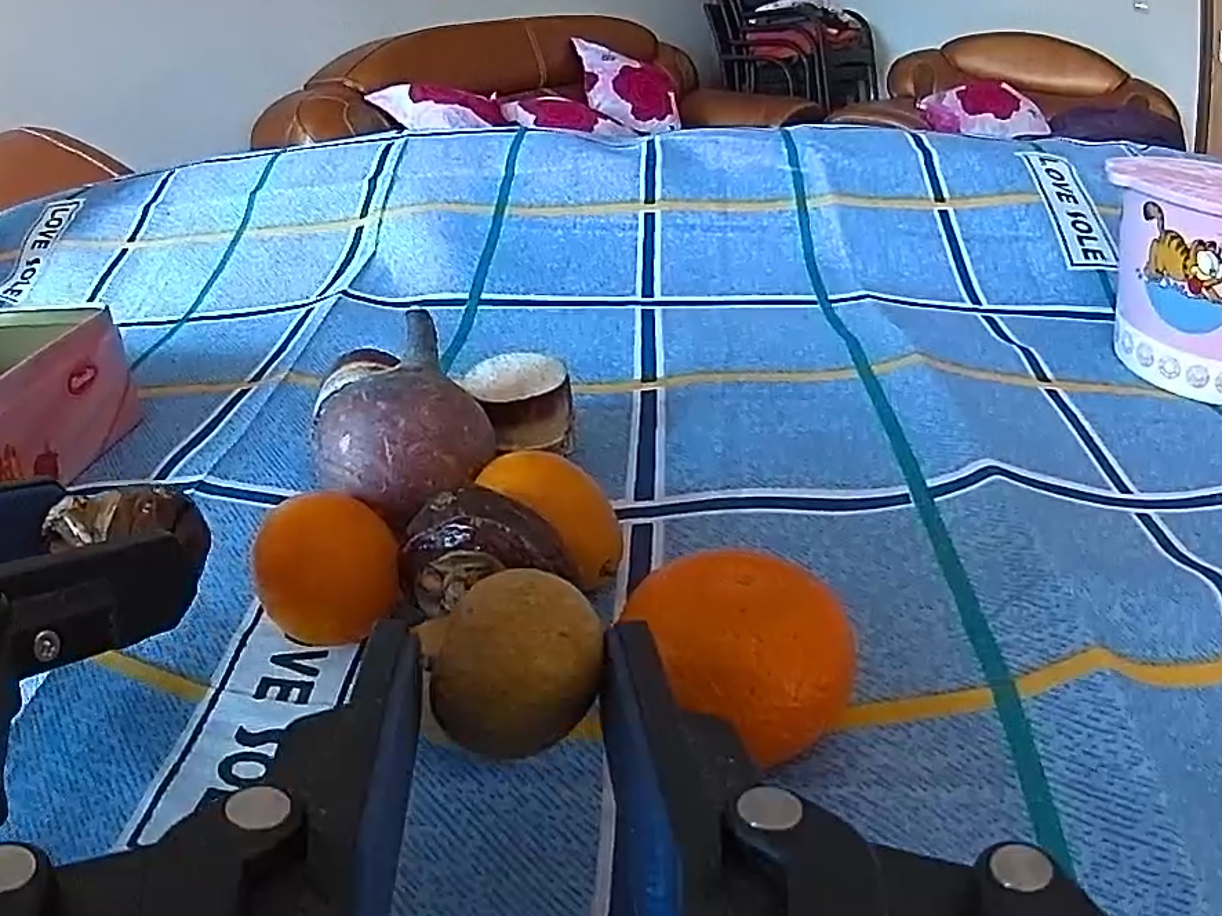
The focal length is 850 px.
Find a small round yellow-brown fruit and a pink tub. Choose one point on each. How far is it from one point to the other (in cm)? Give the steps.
Small round yellow-brown fruit: at (519, 649), depth ~ 11.1 cm
Pink tub: at (1217, 244), depth ~ 22.2 cm
Offset across the image ~ 27.6 cm
Depth offset = 22.2 - 11.1 = 11.1 cm
Straight-line distance = sqrt(offset across the image**2 + depth offset**2) = sqrt(27.6**2 + 11.1**2) = 29.7 cm
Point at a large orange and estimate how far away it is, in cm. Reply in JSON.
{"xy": [756, 643], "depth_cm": 14.0}
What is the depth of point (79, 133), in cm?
214.8
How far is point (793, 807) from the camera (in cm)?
7.2
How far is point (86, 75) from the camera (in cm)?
210.6
